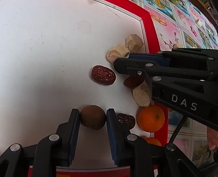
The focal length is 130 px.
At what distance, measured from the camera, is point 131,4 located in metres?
0.200

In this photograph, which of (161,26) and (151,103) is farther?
(161,26)

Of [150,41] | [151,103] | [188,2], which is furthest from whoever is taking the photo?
[188,2]

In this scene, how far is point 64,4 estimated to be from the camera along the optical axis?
0.519 feet

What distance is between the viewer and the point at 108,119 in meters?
0.105

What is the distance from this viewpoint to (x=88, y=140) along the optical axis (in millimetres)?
126

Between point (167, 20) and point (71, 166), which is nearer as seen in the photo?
point (71, 166)

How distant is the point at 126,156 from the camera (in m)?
0.070

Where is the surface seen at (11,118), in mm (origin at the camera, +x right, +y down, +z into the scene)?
(-90, 31, 96)

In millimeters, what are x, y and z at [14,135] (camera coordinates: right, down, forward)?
(-87, 47, 94)

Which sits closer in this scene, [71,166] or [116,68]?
[71,166]

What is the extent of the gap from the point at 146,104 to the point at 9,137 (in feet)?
0.503

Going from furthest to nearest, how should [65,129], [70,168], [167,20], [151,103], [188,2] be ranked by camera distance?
[188,2] > [167,20] > [151,103] > [70,168] > [65,129]

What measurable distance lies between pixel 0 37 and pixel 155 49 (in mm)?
221

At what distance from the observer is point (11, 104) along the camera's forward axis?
99 mm

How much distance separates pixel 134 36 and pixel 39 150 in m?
0.183

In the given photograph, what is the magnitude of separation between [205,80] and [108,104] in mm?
103

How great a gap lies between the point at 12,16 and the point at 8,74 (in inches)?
3.26

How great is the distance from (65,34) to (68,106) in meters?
0.087

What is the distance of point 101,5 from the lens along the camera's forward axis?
19.5 cm

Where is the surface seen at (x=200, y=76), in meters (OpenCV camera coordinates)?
(0.071, -0.007, 0.083)

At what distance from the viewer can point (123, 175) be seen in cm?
11.3

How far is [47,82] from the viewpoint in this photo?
12.2 cm
